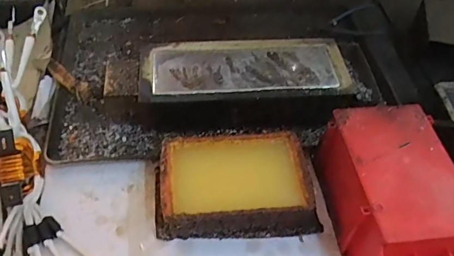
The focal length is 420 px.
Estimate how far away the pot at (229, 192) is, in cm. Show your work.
Edge pixels: (156, 191), (312, 182)
Actual size: about 22.1 cm
Size in pixels = sqrt((312 - 156)^2 + (191 - 182)^2) = 156 px
Depth = focal length * actual size / size in pixels = 420 * 22.1 / 156 = 59.5 cm
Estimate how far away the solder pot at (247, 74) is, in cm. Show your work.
Edge pixels: (139, 74), (346, 67)
Actual size: about 35.4 cm
Size in pixels = sqrt((346 - 139)^2 + (74 - 67)^2) = 207 px
Depth = focal length * actual size / size in pixels = 420 * 35.4 / 207 = 71.8 cm
